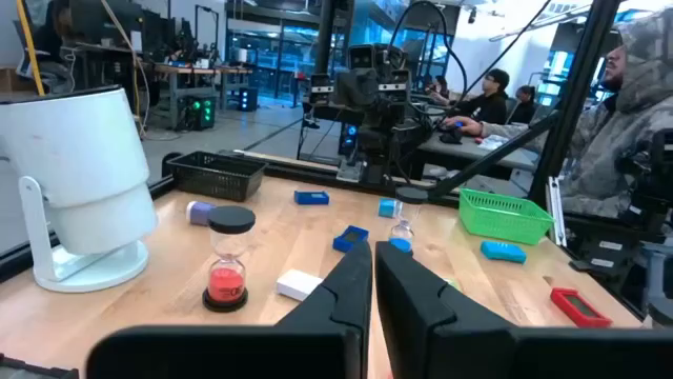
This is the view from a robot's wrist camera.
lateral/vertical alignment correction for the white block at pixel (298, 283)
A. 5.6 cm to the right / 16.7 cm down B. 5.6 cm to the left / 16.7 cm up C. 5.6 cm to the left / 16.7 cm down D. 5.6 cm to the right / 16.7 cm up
C.
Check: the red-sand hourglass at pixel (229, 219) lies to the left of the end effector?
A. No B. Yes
B.
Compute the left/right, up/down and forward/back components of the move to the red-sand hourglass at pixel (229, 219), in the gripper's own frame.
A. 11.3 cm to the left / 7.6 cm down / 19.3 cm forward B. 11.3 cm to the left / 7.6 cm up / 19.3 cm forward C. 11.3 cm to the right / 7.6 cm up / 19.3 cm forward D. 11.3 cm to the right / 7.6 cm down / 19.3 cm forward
A.
